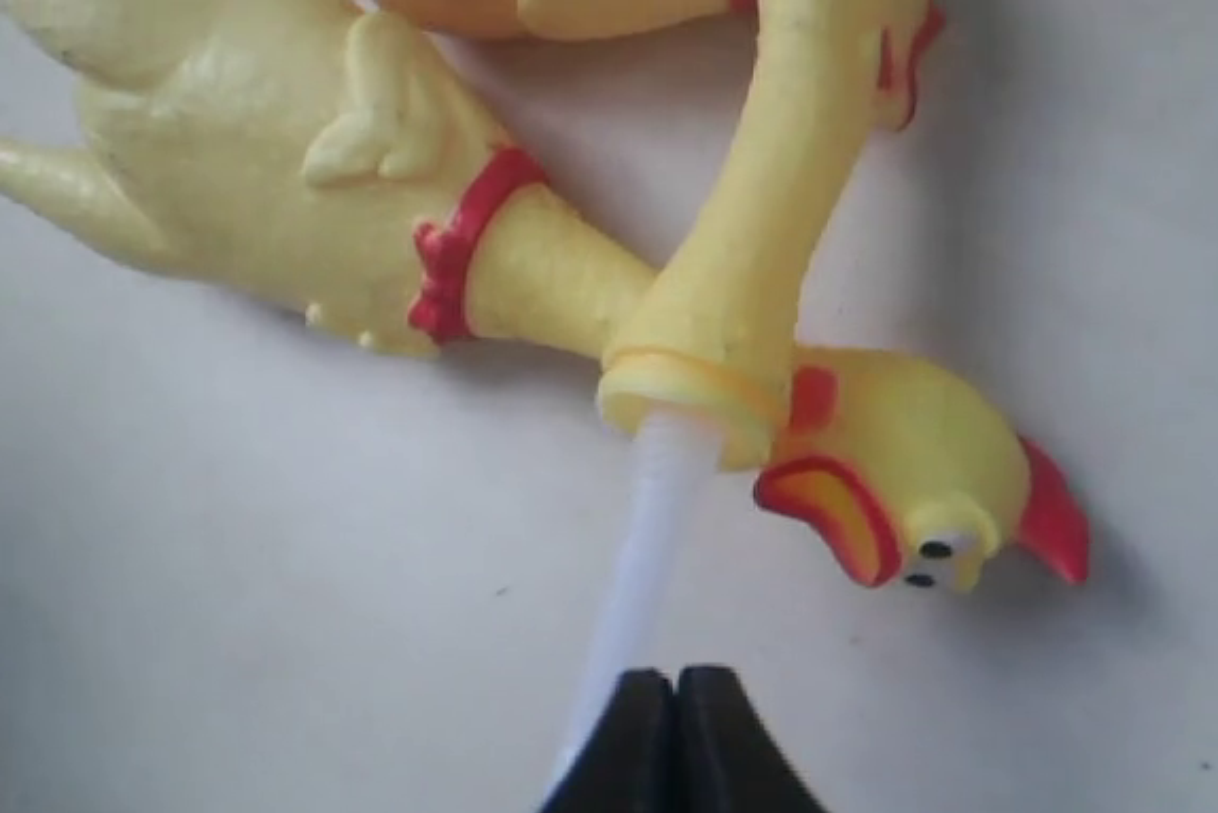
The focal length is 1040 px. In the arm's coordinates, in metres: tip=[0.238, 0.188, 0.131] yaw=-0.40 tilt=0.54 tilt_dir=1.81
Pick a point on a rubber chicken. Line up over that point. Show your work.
Rubber chicken: at (289, 153)
Spot straight below the gripper: (869, 643)
Offset right in the picture ≈ -0.127 m
Offset up in the picture ≈ 0.113 m
Picture right, in the arm's axes = (cos(yaw), sin(yaw)) = (cos(-0.40), sin(-0.40)) = (0.921, -0.389)
Picture up, in the arm's axes = (-sin(yaw), cos(yaw)) = (0.389, 0.921)
Move = offset right × picture right + offset up × picture up = -0.127 × (0.921, -0.389) + 0.113 × (0.389, 0.921) = (-0.073, 0.153) m
Goal = tip + move = (0.238, 0.188) + (-0.073, 0.153) = (0.165, 0.341) m
Length of the move = √((-0.073)² + 0.153²) = 0.170 m
Lined up already (within 0.02 m)? 0.170 ≥ 0.02, so no
